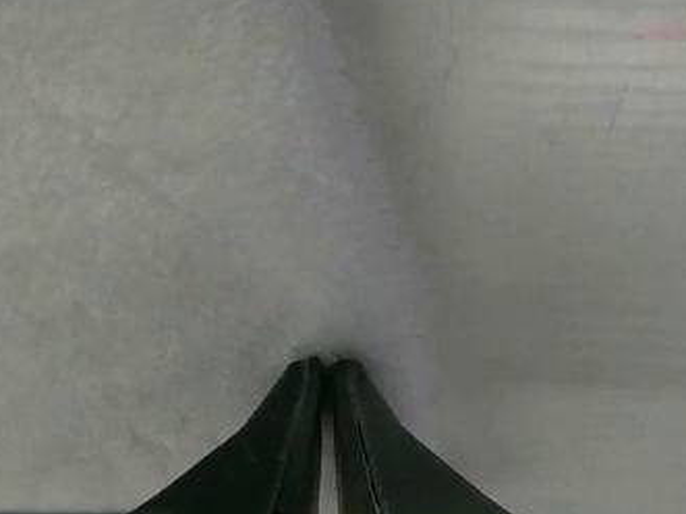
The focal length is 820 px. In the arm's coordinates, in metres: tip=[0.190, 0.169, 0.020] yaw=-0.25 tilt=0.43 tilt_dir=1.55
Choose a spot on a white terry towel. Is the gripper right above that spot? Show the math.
White terry towel: at (19, 183)
Spot straight below the gripper: (331, 358)
Gap right in the image ≈ -0.055 m
Gap up in the image ≈ 0.034 m
Image right, in the arm's axes = (cos(yaw), sin(yaw)) = (cos(-0.25), sin(-0.25)) = (0.969, -0.247)
Image up, in the arm's axes = (-sin(yaw), cos(yaw)) = (0.247, 0.969)
Move = gap right × image right + gap up × image up = -0.055 × (0.969, -0.247) + 0.034 × (0.247, 0.969) = (-0.045, 0.047) m
Target = tip + move = (0.190, 0.169) + (-0.045, 0.047) = (0.145, 0.216) m
Distance to move = √((-0.045)² + 0.047²) = 0.065 m
Lined up (within 0.02 m)? 0.065 ≥ 0.02, so no
